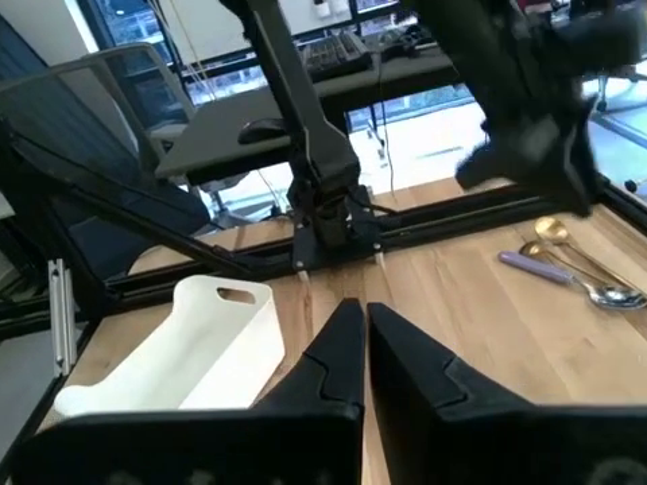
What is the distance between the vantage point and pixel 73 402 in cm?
39.2

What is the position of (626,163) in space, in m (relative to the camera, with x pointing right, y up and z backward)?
(1.577, 0.411, -2.225)

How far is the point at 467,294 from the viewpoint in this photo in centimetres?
49.9

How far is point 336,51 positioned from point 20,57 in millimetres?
2575

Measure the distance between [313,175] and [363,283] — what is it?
151 millimetres

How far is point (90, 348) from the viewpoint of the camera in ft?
1.923

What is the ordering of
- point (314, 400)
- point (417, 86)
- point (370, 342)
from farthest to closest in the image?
point (417, 86)
point (370, 342)
point (314, 400)

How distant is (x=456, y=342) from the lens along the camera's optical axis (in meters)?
0.443

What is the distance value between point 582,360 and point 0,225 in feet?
10.405

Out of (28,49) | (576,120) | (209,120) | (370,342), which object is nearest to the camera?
(370,342)

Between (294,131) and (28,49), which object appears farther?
(28,49)

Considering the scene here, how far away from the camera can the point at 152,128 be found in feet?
6.395

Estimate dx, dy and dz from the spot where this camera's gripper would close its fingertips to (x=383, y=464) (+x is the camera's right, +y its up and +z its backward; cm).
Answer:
(3.6, -16.2, -24.4)

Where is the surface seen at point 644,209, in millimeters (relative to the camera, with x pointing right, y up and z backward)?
(392, 40, -520)

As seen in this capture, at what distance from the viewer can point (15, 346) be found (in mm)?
2140

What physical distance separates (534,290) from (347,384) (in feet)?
1.550

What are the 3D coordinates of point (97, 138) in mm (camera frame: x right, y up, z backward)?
(-994, 461, -1933)

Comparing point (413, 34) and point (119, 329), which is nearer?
point (119, 329)

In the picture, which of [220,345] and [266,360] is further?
[220,345]

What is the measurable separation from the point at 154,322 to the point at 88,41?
315.4cm

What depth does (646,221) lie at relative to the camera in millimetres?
504

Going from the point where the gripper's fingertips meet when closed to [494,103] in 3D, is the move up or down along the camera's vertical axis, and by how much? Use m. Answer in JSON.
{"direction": "up", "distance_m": 0.118}

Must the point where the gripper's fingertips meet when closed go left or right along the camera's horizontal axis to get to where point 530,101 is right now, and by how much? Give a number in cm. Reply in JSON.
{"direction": "right", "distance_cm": 13.1}

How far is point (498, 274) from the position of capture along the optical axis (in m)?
0.514

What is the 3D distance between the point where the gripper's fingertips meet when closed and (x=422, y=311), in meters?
0.401

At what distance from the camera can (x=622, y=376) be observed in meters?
0.366
